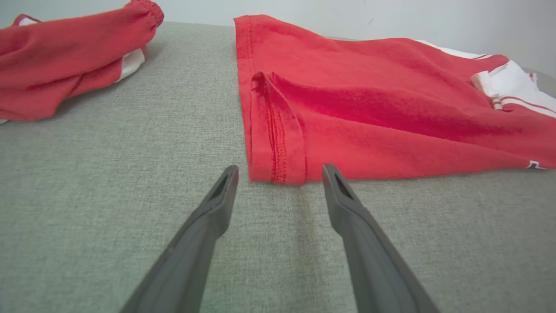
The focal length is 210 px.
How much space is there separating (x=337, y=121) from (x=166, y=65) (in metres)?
0.165

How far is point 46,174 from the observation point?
0.118 metres

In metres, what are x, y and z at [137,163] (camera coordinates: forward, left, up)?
(0.128, 0.084, -0.009)

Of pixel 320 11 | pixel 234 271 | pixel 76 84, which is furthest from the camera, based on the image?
pixel 320 11

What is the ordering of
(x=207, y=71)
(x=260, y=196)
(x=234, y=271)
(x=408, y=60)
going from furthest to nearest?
(x=408, y=60) → (x=207, y=71) → (x=260, y=196) → (x=234, y=271)

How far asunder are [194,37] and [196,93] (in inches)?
4.98

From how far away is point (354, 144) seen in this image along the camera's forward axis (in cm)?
14.5

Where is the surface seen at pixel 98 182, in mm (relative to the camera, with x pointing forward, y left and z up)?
(118, 101, -19)

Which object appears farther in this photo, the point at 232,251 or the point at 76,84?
the point at 76,84

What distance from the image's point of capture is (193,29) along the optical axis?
0.280 meters

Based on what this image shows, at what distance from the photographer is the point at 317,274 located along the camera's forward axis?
0.343ft

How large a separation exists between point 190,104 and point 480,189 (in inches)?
8.81

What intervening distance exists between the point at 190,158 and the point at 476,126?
0.220m

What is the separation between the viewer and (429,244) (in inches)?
4.68

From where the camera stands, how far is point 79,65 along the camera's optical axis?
0.456 ft

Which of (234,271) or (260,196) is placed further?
(260,196)

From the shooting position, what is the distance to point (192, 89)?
177 mm

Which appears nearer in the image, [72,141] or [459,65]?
[72,141]

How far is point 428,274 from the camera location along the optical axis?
0.109 metres

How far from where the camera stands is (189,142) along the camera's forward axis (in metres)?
0.141

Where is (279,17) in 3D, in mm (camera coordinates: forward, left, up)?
(453, -10, 284)

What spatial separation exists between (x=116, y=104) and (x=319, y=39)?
0.650 feet

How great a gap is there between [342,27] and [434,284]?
519 millimetres
